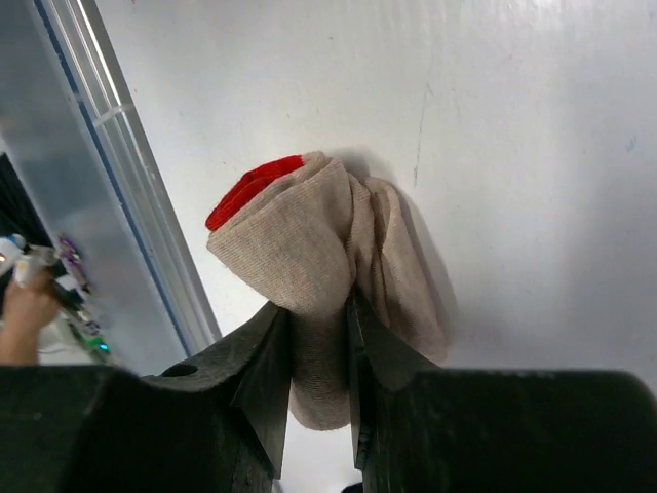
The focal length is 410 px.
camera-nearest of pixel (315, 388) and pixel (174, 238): Pixel (315, 388).
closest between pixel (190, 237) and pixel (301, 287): Pixel (301, 287).
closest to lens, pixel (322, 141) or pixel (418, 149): Pixel (418, 149).
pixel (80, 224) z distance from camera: 0.459 m.
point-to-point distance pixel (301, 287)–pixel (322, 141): 0.054 m.
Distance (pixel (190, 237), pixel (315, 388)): 0.164 m.
